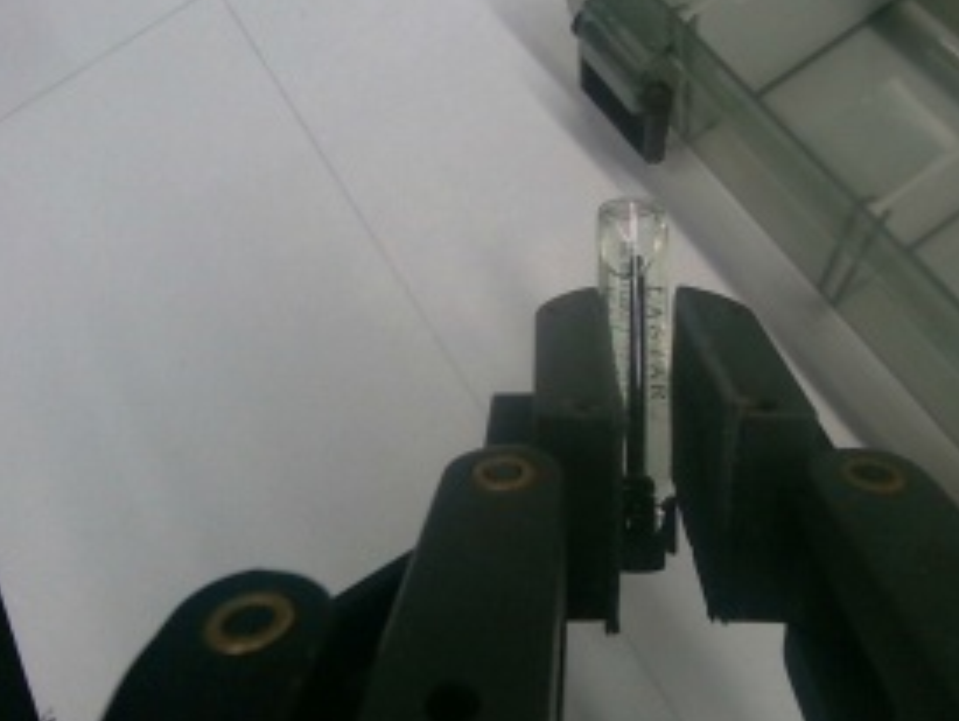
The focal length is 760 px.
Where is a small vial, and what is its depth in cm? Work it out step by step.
Pixel: (631, 218)
Edges: (631, 200), (641, 487)
Apparent span = √((641 - 631)² + (487 - 200)²) = 287 px
True span ≈ 3.4 cm
Depth = focal length · true span / apparent span = 760 · 3.4 / 287 = 9.0 cm
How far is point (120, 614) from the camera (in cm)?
15.6
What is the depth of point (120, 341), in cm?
17.7
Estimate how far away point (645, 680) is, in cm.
13.8
